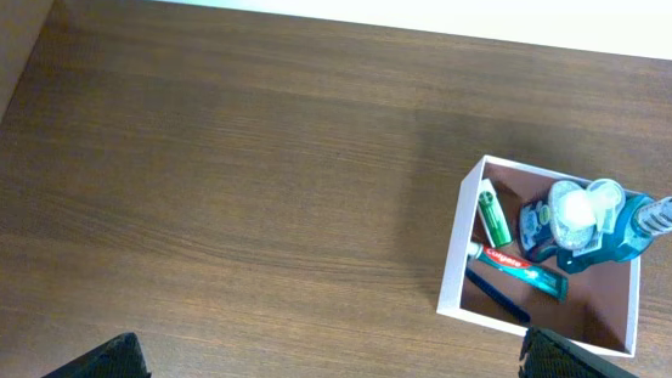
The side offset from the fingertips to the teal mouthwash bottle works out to 299 mm to the right.
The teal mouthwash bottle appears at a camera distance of 379 mm.
